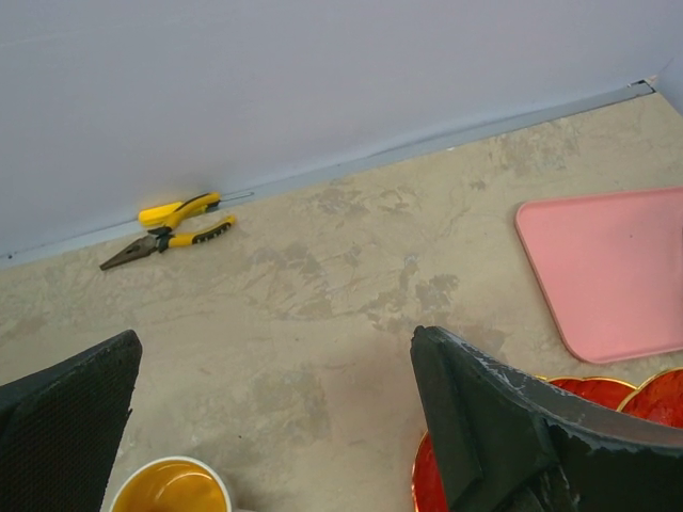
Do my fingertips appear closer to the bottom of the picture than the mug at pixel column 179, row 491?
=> No.
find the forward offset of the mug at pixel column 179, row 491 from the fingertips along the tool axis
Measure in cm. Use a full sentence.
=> Ignoring sideways offset, the mug at pixel column 179, row 491 is ahead of the fingertips along the tool axis by 4.4 centimetres.
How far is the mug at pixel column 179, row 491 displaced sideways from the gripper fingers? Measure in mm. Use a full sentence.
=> The lateral shift required before the jaws line up with the mug at pixel column 179, row 491 is 110 millimetres left.
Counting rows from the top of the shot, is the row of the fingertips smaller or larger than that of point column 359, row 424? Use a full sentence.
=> The row number is smaller for the fingertips.
